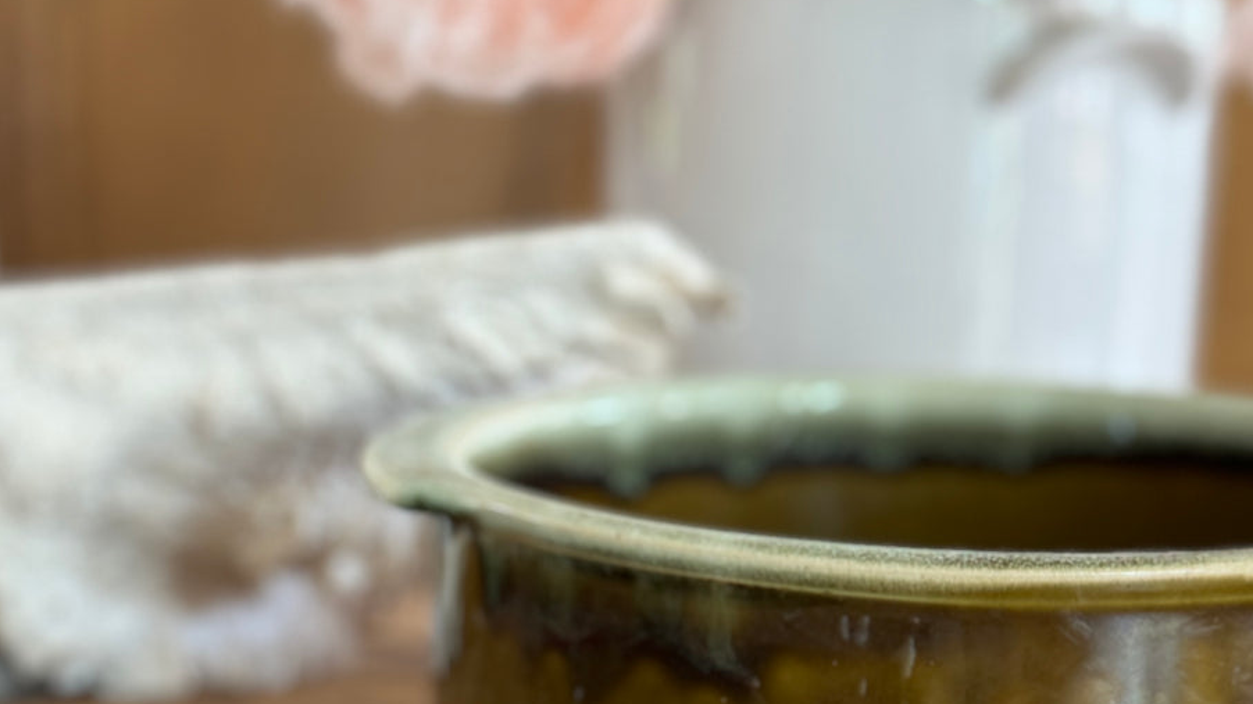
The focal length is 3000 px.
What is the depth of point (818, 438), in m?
0.695
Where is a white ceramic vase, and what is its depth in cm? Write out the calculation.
Position in the image: (932, 136)
Edges: (663, 46), (1202, 232)
Size in the image = √((1202 - 663)² + (232 - 46)²) = 570 px
True size ≈ 15.3 cm
Depth = focal length × true size / size in the image = 3000 × 15.3 / 570 = 80.5 cm
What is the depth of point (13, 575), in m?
0.732
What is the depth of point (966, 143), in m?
0.793
